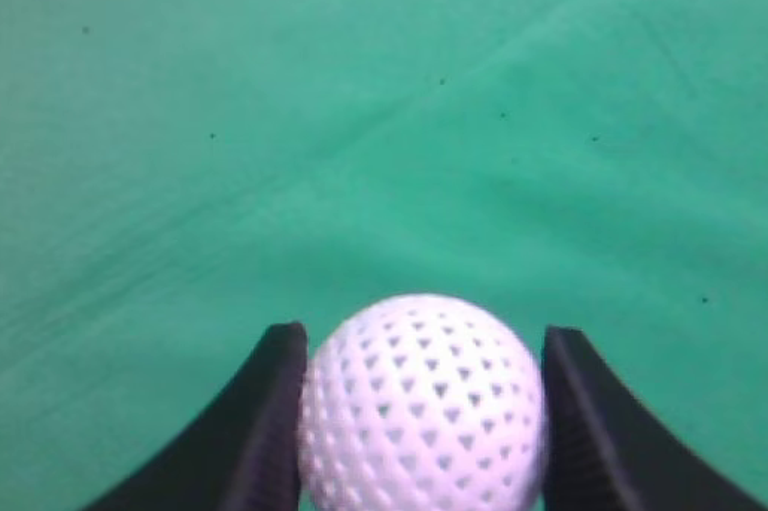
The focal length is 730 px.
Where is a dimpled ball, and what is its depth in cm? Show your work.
Pixel: (421, 431)
Endpoints: (298, 432), (546, 432)
Size in pixels = 546 − 298 = 248 px
Actual size ≈ 3.4 cm
Depth = focal length × actual size / size in pixels = 730 × 3.4 / 248 = 10.0 cm
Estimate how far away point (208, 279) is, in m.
0.22
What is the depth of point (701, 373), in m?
0.24
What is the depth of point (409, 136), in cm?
22.8
